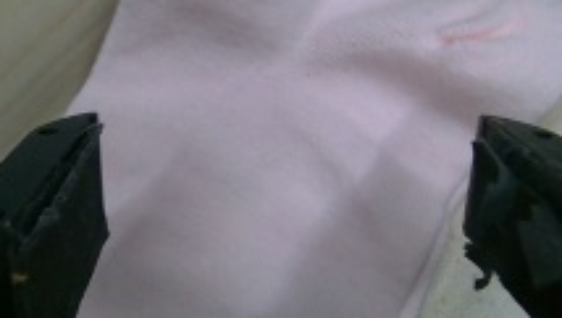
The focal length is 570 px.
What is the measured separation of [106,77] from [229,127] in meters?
0.031

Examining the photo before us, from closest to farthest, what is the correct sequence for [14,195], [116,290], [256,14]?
[14,195] < [116,290] < [256,14]

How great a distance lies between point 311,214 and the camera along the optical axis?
0.127m

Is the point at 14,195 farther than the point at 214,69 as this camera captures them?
No

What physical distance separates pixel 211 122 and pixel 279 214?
0.026m

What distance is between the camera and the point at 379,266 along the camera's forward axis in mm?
126

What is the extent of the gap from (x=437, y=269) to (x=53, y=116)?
9.1 centimetres

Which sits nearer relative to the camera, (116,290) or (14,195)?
(14,195)

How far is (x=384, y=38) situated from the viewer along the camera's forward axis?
14.1cm

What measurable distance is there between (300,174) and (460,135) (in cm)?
4.0

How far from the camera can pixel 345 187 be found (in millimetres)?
130

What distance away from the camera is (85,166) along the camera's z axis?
8.5 centimetres

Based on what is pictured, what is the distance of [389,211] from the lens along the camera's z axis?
0.130 meters

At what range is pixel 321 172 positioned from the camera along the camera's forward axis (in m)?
0.130

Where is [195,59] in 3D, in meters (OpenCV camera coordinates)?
(-0.020, -0.024, 0.133)

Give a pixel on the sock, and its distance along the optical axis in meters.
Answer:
(311, 111), 0.134 meters

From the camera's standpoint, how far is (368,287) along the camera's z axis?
0.125 m

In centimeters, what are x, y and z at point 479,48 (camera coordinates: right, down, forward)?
(4.9, -2.8, 14.4)
